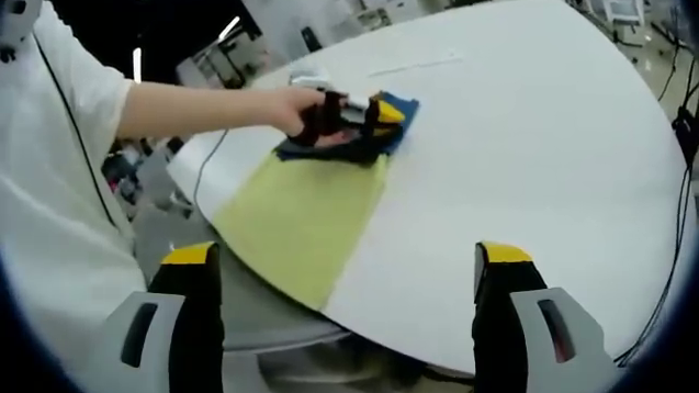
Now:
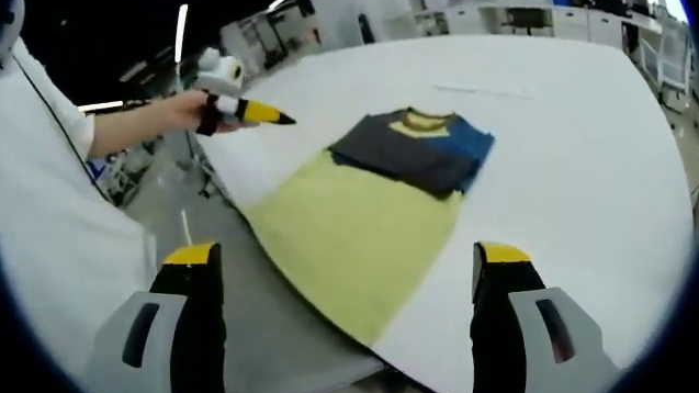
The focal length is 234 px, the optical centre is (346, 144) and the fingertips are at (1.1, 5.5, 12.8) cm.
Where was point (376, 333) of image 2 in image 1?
[325, 298]
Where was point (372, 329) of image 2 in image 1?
[320, 296]
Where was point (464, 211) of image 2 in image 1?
[394, 178]
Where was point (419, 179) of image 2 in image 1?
[351, 156]
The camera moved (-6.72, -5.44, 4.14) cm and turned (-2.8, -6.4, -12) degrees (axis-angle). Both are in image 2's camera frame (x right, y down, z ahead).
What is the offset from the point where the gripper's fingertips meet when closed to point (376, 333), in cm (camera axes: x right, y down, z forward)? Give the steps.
In image 1: (325, 298)
Lens distortion: too large to triangulate
Depth ≈ 19.4 cm
Right of the camera ≈ 3.4 cm
Down from the camera ≈ 20.9 cm
Offset = (right, down, depth) - fingertips = (3.4, 20.9, 19.4) - (1.1, 5.5, 12.8) = (2.3, 15.4, 6.6) cm
Between the fingers? no
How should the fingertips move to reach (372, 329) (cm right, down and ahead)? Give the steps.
In image 1: (320, 296)
Lens distortion: too large to triangulate
Depth ≈ 19.9 cm
Right of the camera ≈ 2.9 cm
Down from the camera ≈ 20.8 cm
Offset = (right, down, depth) - fingertips = (2.9, 20.8, 19.9) - (1.1, 5.5, 12.8) = (1.8, 15.3, 7.1) cm
Between the fingers? no
